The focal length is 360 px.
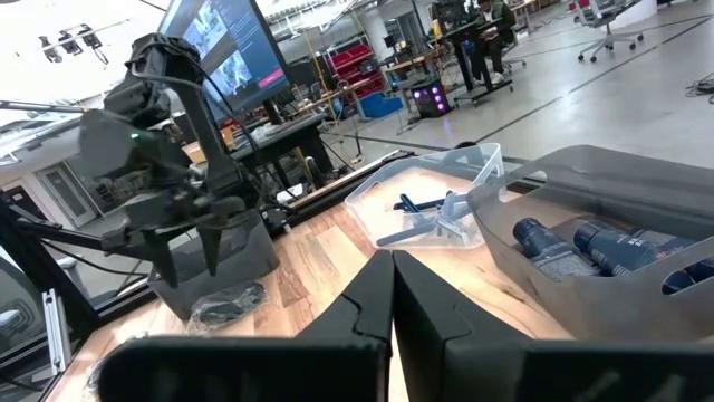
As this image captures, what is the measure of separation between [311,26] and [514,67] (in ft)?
7.59

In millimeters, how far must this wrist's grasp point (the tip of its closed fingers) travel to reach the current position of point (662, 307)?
233

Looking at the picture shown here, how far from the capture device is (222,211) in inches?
18.78

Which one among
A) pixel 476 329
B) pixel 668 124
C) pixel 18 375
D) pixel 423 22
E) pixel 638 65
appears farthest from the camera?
pixel 423 22

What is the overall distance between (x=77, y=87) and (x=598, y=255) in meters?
4.77

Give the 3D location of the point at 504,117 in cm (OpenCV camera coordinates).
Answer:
(115.2, -66.6, 283.0)

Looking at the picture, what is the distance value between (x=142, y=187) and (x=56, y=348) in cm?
37.5

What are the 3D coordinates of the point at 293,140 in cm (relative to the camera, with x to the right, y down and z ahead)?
(-18.7, -18.4, 106.6)

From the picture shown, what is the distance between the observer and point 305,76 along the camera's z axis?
12.650 feet

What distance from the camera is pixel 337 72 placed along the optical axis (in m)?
3.92

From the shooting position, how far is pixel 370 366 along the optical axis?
0.03 metres

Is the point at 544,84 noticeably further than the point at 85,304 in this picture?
Yes

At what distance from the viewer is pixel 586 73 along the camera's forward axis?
10.078 ft

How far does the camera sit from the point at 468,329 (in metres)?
0.06

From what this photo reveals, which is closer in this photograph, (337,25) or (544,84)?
(544,84)

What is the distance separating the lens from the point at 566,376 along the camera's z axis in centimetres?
3.5

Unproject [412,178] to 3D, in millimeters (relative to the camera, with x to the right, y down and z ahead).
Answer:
(108, -49, 717)

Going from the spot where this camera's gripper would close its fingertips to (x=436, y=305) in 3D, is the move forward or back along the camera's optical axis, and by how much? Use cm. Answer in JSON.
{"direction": "back", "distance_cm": 3.9}

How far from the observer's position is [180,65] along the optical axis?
0.65 m

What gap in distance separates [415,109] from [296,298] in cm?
358.2

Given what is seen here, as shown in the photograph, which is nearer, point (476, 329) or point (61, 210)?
point (476, 329)

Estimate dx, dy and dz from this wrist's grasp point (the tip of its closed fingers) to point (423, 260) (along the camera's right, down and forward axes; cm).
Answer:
(7.1, 5.3, 34.3)

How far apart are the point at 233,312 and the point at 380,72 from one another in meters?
3.73

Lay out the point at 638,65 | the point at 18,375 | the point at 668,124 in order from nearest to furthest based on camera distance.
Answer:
the point at 18,375
the point at 668,124
the point at 638,65

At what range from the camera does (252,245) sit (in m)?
0.59

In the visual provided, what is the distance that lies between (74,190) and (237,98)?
3.68 m

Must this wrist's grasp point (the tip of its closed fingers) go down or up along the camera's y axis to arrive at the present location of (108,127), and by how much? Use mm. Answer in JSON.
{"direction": "up", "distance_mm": 103}
